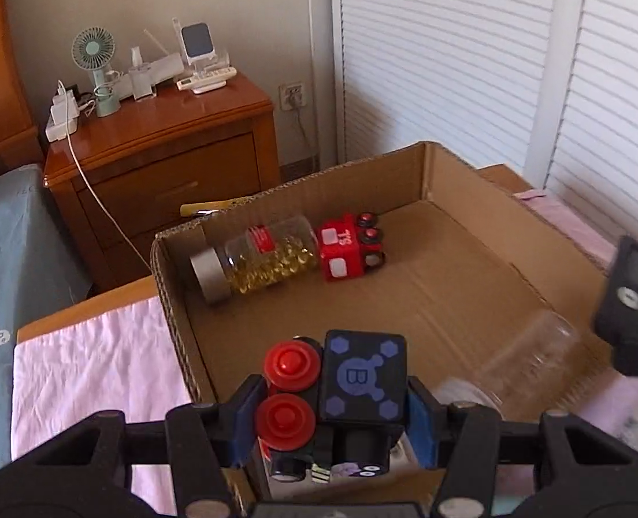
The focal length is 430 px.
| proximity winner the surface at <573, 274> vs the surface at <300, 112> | the surface at <573, 274> |
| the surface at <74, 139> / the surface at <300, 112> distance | 716 mm |
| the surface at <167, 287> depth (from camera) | 261 mm |
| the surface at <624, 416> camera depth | 229 mm |
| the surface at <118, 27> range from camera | 878 mm |
